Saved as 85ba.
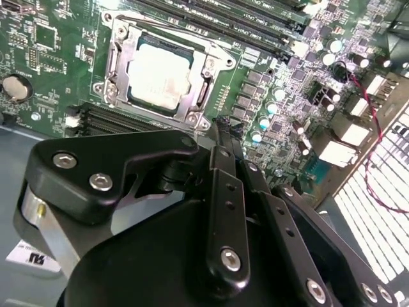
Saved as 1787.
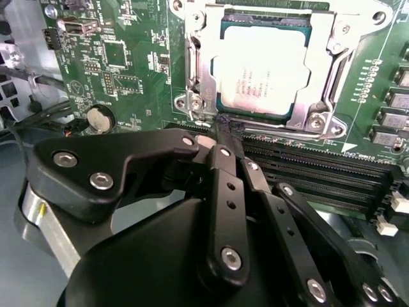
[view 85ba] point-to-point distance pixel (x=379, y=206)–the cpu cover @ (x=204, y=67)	153 mm
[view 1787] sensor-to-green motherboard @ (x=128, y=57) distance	159 mm
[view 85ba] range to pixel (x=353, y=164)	194 mm
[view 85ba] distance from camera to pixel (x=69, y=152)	75 mm
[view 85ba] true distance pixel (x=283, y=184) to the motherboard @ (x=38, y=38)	208 mm
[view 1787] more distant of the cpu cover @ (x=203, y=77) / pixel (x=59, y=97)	pixel (x=59, y=97)
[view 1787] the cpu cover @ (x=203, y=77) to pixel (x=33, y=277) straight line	149 mm
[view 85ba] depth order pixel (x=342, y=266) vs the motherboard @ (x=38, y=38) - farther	the motherboard @ (x=38, y=38)
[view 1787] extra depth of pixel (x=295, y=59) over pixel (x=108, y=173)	47 mm
